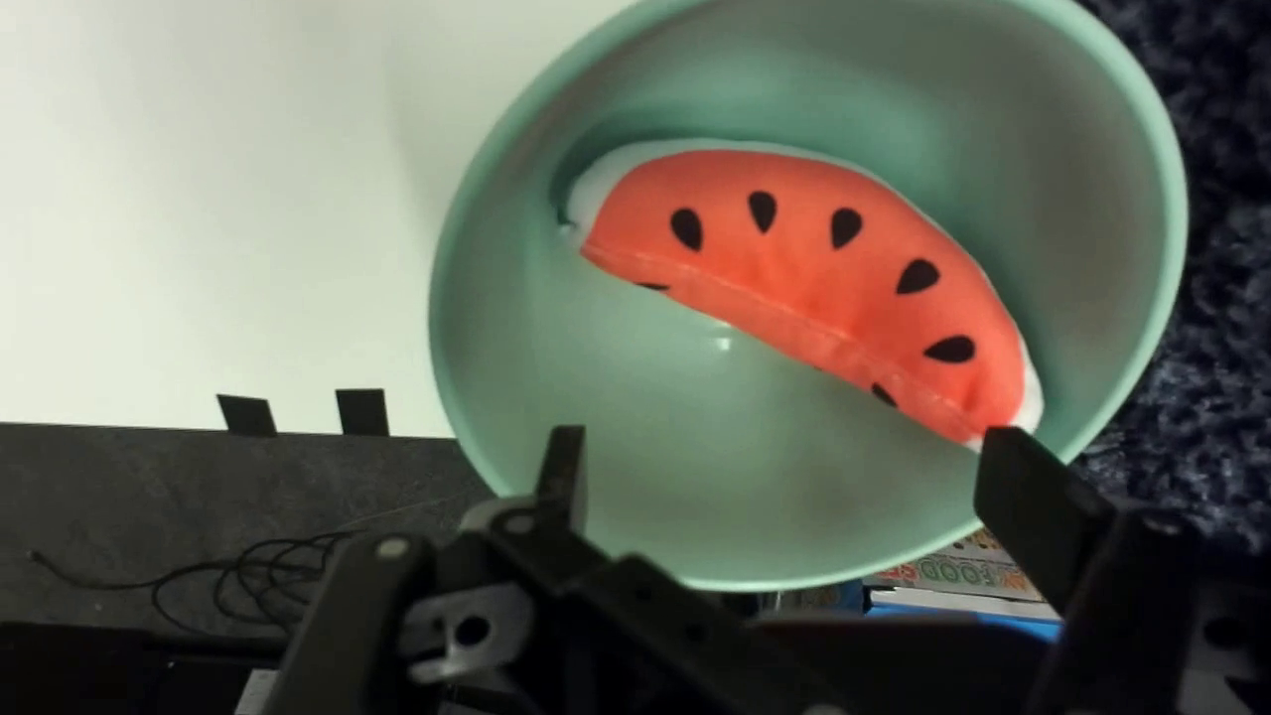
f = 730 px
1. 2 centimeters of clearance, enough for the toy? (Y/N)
N
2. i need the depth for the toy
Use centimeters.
18.9 centimeters
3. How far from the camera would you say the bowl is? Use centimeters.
22.6 centimeters
